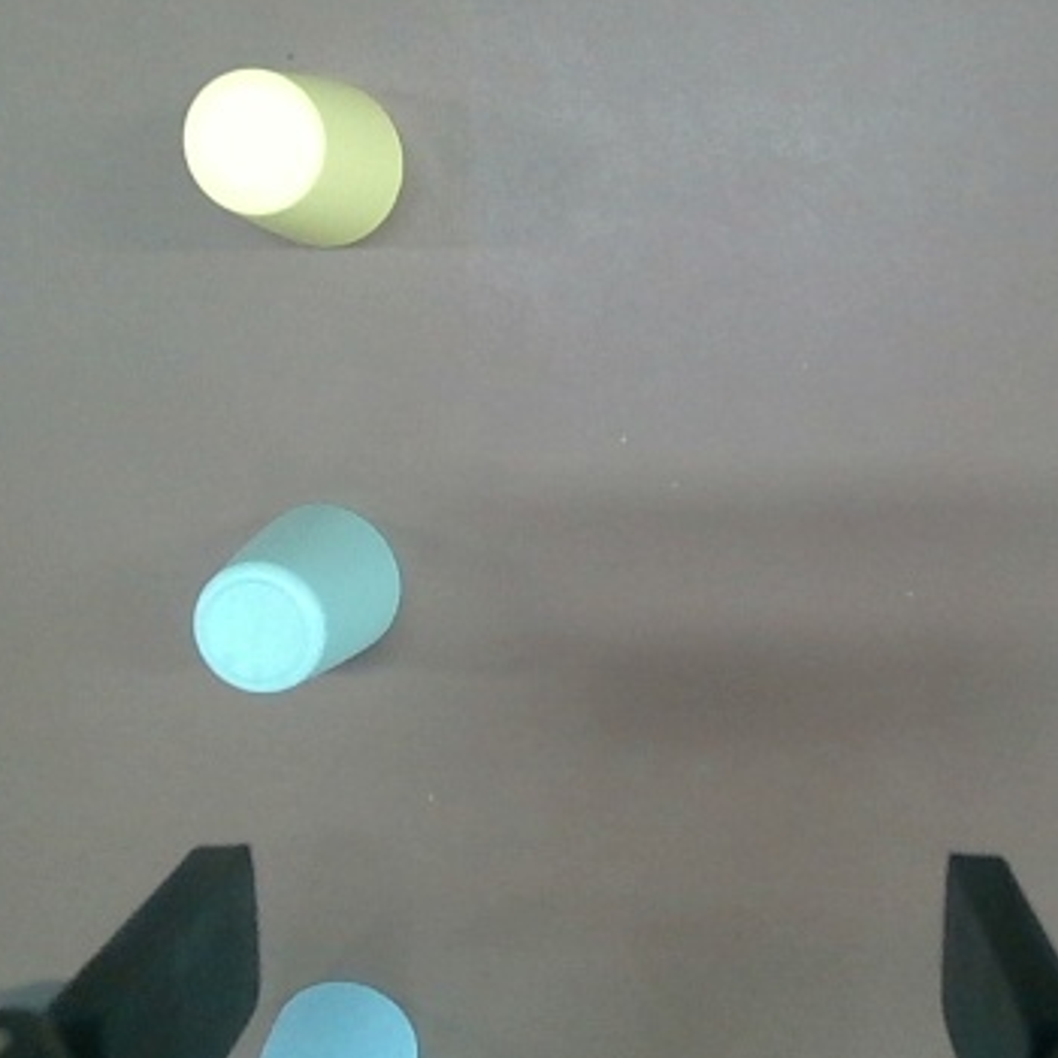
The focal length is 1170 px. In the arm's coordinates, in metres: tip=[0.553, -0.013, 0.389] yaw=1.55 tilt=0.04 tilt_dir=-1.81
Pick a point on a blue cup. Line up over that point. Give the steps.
Blue cup: at (303, 600)
Where the gripper would land: (692, 492)
Gap right in the picture ≈ -0.158 m
Gap up in the picture ≈ -0.030 m
Picture right, in the arm's axes = (cos(yaw), sin(yaw)) = (cos(1.55), sin(1.55)) = (0.021, 1.000)
Picture up, in the arm's axes = (-sin(yaw), cos(yaw)) = (-1.000, 0.021)
Move = gap right × picture right + gap up × picture up = -0.158 × (0.021, 1.000) + (-0.030) × (-1.000, 0.021) = (0.027, -0.159) m
New position = tip + move = (0.553, -0.013) + (0.027, -0.159) = (0.580, -0.172) m
Distance to move = √(0.027² + (-0.159)²) = 0.161 m
Lined up already (within 0.02 m)? 0.161 ≥ 0.02, so no
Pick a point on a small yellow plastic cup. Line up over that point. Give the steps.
Small yellow plastic cup: at (291, 149)
Where the gripper would land: (692, 492)
Gap right in the picture ≈ -0.147 m
Gap up in the picture ≈ 0.147 m
Picture right, in the arm's axes = (cos(yaw), sin(yaw)) = (cos(1.55), sin(1.55)) = (0.021, 1.000)
Picture up, in the arm's axes = (-sin(yaw), cos(yaw)) = (-1.000, 0.021)
Move = gap right × picture right + gap up × picture up = -0.147 × (0.021, 1.000) + 0.147 × (-1.000, 0.021) = (-0.150, -0.144) m
New position = tip + move = (0.553, -0.013) + (-0.150, -0.144) = (0.403, -0.157) m
Distance to move = √((-0.150)² + (-0.144)²) = 0.208 m
Lined up already (within 0.02 m)? 0.208 ≥ 0.02, so no
